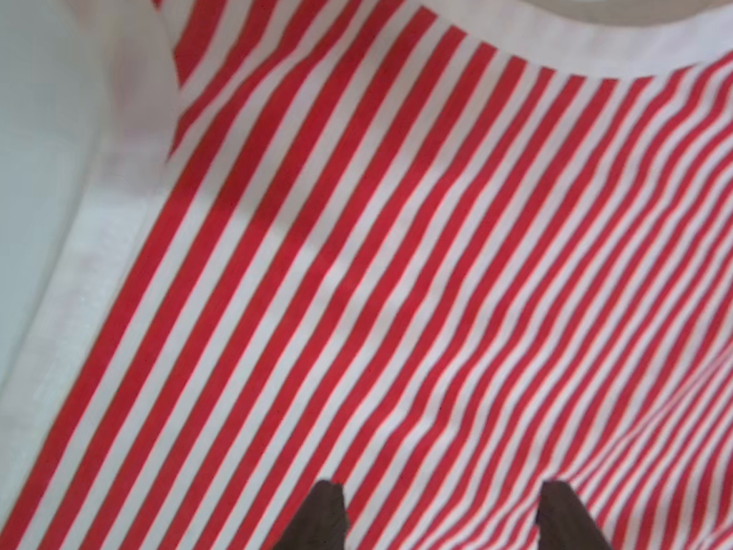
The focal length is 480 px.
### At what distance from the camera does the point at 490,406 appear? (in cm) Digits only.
16.3

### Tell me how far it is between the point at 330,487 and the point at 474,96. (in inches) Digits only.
3.8

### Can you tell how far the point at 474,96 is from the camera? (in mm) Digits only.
126

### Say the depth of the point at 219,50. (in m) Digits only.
0.113

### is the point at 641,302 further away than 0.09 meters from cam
yes

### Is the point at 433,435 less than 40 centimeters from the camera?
yes

